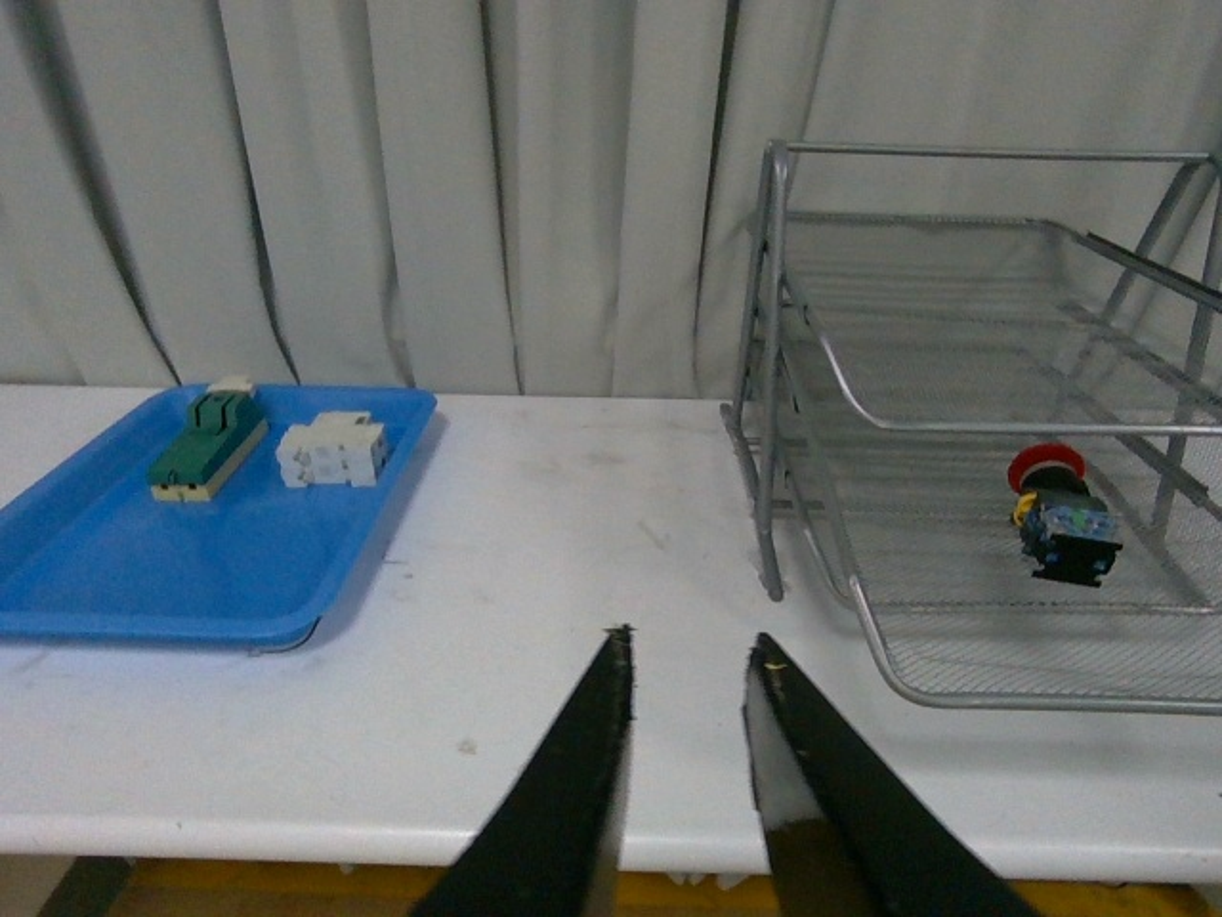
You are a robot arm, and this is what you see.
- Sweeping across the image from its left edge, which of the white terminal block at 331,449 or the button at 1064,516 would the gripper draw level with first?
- the white terminal block
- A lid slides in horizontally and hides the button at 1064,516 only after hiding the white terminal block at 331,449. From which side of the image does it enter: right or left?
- left
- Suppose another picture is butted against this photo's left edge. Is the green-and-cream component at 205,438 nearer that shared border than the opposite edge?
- yes
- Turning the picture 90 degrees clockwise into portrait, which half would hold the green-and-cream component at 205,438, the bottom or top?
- top
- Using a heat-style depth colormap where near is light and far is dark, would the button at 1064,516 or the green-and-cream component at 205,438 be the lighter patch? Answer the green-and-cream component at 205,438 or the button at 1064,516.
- the button
